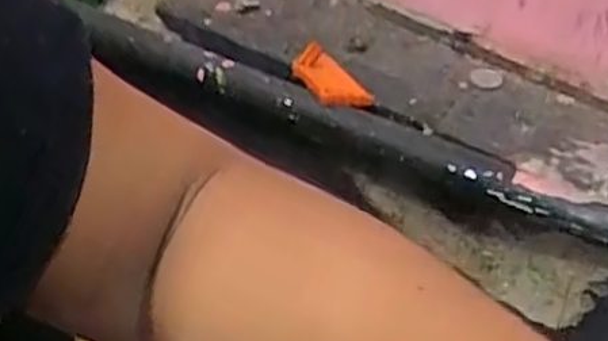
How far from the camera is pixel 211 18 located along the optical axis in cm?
64.9

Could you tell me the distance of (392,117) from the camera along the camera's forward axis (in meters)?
0.549

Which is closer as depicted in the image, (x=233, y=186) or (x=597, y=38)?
(x=233, y=186)

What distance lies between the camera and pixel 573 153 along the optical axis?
531 mm

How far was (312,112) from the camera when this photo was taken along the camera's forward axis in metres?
0.580

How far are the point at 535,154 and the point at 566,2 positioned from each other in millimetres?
116

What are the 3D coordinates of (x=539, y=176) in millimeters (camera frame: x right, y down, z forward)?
(138, 4, 496)

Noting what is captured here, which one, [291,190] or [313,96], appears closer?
[291,190]

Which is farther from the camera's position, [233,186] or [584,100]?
[584,100]

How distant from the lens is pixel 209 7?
2.207 ft

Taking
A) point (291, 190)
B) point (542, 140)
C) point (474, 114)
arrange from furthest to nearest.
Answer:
point (474, 114) > point (542, 140) > point (291, 190)

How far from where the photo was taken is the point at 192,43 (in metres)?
0.628

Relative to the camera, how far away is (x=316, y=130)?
58.2cm

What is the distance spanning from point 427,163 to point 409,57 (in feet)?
0.380

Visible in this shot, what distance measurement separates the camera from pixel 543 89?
0.589 meters

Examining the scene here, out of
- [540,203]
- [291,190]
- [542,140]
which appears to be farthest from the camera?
[542,140]

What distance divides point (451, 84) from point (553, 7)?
0.299 ft

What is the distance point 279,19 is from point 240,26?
1.22 inches

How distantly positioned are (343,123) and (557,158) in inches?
5.49

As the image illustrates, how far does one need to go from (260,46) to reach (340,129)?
108 millimetres

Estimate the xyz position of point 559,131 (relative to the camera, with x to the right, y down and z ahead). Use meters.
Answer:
(0.166, -0.025, 0.551)

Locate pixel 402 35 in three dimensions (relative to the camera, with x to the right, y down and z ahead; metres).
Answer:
(0.072, -0.099, 0.626)

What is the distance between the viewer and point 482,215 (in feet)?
1.729
